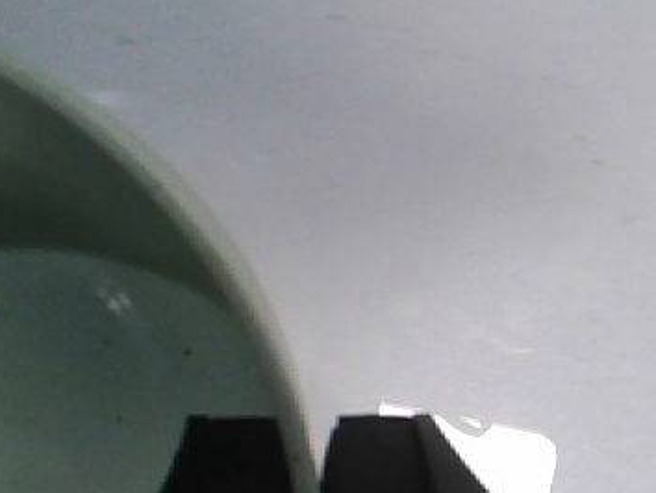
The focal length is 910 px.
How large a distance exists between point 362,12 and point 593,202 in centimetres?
6.7

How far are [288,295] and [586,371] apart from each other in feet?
0.23

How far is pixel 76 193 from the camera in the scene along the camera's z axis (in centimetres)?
17.5

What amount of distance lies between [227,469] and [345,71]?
4.77 inches

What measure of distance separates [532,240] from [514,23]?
4.8cm

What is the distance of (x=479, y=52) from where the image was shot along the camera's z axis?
0.662 ft

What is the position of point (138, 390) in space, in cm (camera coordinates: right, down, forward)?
(-3.8, 2.9, 18.2)

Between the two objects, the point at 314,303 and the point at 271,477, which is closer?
the point at 271,477

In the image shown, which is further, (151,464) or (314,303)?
(314,303)

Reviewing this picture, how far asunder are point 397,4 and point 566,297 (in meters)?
0.07

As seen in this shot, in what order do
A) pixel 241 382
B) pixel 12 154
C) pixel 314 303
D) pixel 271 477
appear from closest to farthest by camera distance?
pixel 271 477, pixel 12 154, pixel 241 382, pixel 314 303

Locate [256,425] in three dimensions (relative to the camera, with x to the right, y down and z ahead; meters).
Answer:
(-0.008, 0.021, 0.107)

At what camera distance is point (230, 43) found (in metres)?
0.20

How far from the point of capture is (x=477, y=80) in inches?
7.96

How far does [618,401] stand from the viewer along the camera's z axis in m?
0.21

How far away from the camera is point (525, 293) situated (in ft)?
0.68

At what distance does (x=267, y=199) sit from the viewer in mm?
203

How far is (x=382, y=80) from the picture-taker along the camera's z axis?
0.660ft

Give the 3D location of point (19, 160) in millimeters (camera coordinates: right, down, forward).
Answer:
(-56, -16, 164)

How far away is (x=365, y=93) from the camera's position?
0.20 metres

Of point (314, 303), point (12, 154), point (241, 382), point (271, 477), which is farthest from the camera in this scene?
point (314, 303)

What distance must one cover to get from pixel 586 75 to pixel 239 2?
78 millimetres

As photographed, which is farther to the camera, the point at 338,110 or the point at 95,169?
the point at 338,110
